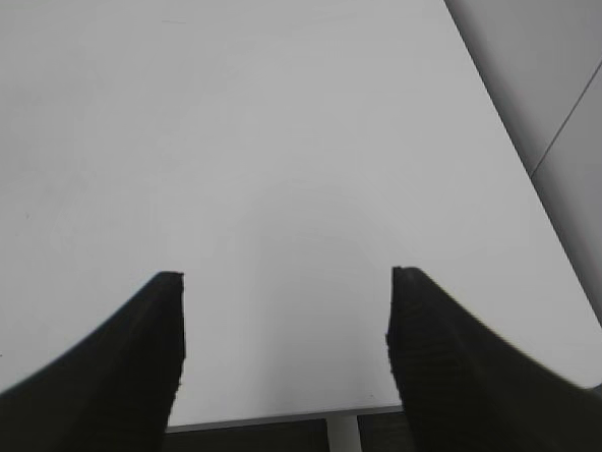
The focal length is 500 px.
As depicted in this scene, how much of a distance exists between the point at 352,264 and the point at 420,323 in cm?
28.3

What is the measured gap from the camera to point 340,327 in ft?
1.162

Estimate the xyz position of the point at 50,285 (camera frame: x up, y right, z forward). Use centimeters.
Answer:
(-4.3, -18.1, 36.3)

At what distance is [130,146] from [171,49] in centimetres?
13.2

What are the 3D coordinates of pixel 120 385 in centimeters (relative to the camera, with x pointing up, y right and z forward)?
(-2.5, -2.8, 8.0)

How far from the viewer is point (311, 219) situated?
40.1 cm

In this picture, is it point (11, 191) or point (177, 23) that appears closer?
point (11, 191)

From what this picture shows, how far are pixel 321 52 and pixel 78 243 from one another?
0.299 m

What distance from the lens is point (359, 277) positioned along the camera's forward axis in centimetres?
37.5

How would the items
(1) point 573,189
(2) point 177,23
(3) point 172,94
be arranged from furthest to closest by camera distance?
(2) point 177,23 > (3) point 172,94 > (1) point 573,189

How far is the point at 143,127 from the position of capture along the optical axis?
446 mm

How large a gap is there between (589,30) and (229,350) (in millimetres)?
353

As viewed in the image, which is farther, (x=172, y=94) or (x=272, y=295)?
(x=172, y=94)

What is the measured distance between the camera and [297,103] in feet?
1.536

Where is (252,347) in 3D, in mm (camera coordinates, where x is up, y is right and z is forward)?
(-83, -33, 344)

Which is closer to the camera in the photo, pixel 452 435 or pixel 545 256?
pixel 452 435

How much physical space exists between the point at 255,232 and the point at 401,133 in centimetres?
16.6

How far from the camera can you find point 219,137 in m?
0.442

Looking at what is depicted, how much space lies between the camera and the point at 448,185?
1.386ft

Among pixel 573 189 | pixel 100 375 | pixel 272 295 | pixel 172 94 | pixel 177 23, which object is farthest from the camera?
pixel 177 23

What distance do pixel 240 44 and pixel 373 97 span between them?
0.498 feet

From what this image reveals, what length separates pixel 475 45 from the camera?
54.9 centimetres

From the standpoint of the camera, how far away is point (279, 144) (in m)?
0.441
